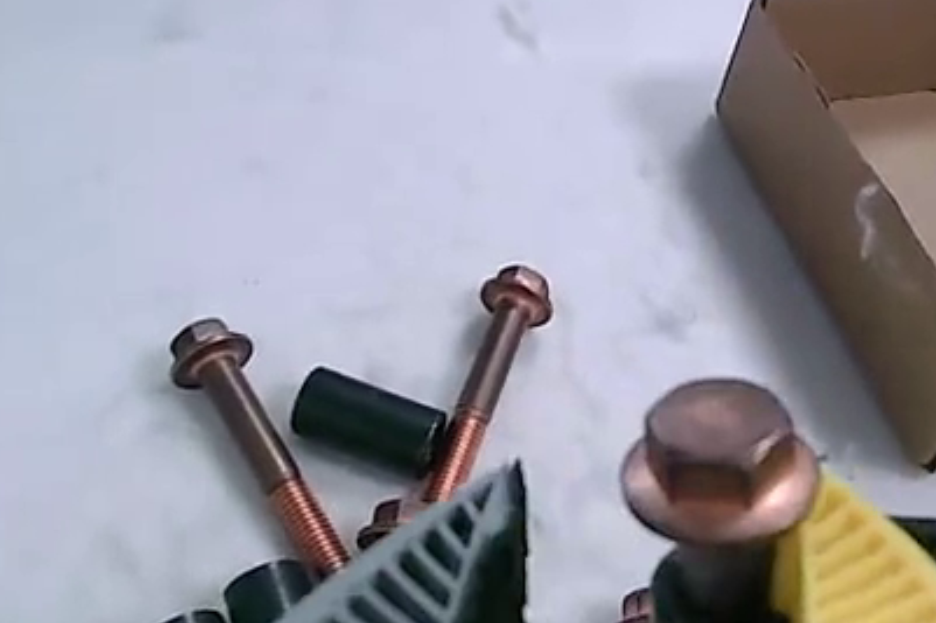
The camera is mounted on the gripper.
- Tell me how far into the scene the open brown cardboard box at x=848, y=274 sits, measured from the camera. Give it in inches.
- approx. 11.9 in
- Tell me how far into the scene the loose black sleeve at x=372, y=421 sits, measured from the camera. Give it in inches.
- approx. 10.0 in
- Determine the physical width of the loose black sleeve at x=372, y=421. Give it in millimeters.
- approx. 17 mm
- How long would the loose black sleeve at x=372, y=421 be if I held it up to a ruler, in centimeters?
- approx. 3.6 cm
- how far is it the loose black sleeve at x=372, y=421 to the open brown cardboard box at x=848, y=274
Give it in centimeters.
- approx. 14.0 cm
